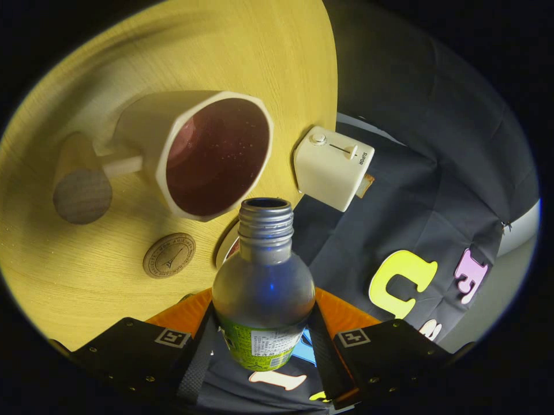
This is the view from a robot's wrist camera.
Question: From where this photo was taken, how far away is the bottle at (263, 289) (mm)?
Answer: The bottle at (263, 289) sits about 88 millimetres away.

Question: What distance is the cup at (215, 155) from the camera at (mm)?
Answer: 144 millimetres or so.

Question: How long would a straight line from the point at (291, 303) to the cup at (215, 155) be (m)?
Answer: It's about 0.134 metres.

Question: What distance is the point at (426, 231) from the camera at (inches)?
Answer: The depth is 25.5 inches.

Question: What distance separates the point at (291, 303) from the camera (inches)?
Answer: Its depth is about 3.5 inches.

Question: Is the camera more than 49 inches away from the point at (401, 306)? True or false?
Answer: False

